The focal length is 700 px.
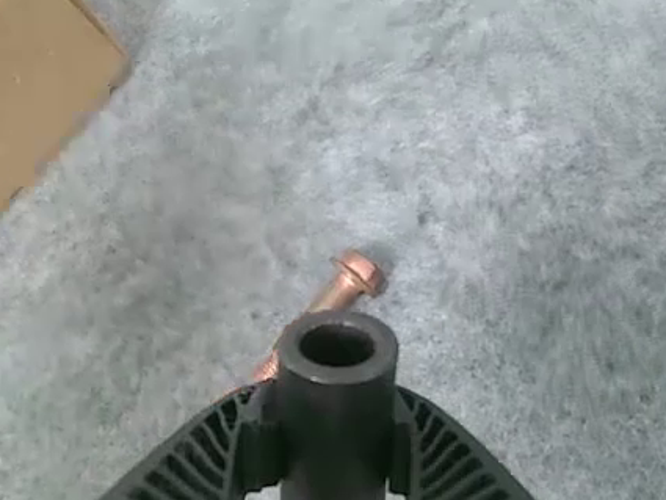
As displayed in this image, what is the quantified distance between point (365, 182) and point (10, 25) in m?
0.15

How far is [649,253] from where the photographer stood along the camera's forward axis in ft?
0.73

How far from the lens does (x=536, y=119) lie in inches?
10.03

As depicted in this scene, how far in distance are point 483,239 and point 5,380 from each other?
7.71 inches

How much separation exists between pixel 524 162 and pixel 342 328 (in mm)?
154

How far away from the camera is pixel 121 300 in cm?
28.5

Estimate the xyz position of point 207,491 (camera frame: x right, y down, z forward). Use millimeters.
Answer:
(-17, 33, 98)

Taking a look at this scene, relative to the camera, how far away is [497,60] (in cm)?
27.0

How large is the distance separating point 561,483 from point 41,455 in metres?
0.19

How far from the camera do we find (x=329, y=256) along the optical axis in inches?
10.29

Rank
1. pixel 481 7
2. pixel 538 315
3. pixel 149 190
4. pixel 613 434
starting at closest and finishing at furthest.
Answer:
pixel 613 434 < pixel 538 315 < pixel 481 7 < pixel 149 190

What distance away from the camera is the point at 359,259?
241 millimetres

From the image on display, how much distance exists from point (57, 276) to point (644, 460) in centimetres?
23.4

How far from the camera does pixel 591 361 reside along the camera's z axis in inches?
8.50

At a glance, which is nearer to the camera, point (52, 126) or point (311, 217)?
point (311, 217)

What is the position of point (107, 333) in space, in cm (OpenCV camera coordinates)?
(-8.8, 3.3, 28.1)

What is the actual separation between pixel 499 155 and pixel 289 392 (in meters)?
0.17

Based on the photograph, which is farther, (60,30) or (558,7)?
(60,30)

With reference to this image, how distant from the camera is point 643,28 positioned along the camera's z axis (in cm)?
25.5

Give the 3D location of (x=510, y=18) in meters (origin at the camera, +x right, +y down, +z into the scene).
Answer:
(0.069, -0.090, 0.276)

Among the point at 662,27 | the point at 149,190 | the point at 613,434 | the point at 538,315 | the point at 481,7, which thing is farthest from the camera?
the point at 149,190

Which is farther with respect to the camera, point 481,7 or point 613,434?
point 481,7

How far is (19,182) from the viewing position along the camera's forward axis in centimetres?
32.3
